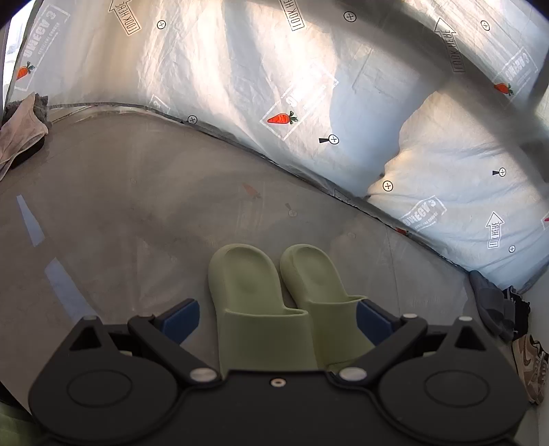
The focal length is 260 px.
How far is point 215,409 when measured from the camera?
4.6 centimetres

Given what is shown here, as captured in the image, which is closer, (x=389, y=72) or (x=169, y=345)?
(x=169, y=345)

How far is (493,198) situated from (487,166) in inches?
4.22

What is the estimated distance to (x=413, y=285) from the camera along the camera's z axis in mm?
517

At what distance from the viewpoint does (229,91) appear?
0.547m

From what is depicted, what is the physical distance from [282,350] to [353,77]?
535mm

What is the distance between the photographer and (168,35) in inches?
18.33

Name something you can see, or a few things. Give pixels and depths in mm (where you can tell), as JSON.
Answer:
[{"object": "brown sneaker", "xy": [530, 364]}, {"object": "grey slipper", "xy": [494, 309], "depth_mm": 527}, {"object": "crumpled beige cloth", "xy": [21, 134]}]

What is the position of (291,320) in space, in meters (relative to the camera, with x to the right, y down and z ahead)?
(0.011, 0.075, 0.224)

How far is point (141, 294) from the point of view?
0.893ft

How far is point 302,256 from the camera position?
1.202 ft

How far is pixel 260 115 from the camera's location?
1.887 ft

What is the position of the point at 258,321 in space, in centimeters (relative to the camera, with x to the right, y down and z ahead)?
(-1.9, 7.5, 21.8)

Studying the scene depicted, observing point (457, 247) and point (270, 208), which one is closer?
point (270, 208)

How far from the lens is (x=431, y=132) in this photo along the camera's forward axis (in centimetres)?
49.1

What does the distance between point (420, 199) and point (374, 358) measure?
66.3cm

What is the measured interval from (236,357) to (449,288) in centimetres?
62.7

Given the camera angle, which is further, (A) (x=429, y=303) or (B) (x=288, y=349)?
(A) (x=429, y=303)
